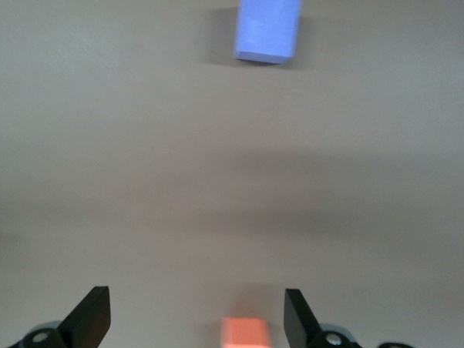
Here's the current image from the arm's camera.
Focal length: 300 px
Prompt: If the gripper's fingertips can go 630 millimetres, is the purple block at x=268, y=31 too far away to reach in a straight line? (yes/no)
Response: No.

Prompt: in the photo, does the purple block at x=268, y=31 have to go down or up to get to the orange block at x=247, y=343?
Response: down

Prompt: If we want the gripper closer to the orange block at x=247, y=343, do we nudge it right or left?
Response: right

